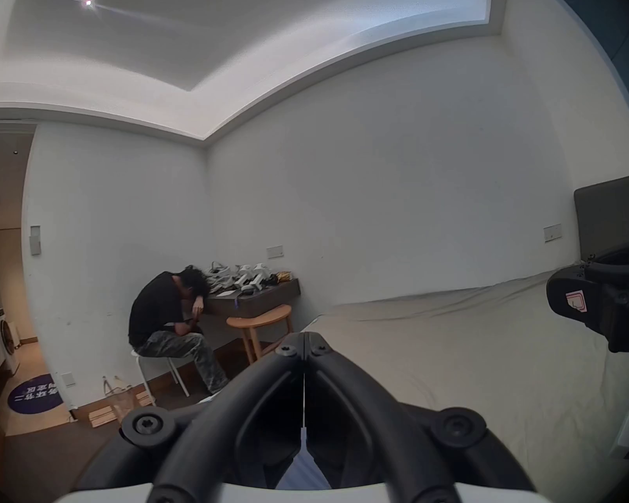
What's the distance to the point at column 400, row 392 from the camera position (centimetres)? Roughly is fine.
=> 58
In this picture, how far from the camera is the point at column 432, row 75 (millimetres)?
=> 1148
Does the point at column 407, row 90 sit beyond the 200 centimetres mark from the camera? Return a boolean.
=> false
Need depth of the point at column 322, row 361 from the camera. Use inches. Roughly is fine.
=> 3
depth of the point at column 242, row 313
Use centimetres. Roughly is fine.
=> 136
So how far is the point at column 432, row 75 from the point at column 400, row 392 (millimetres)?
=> 1924
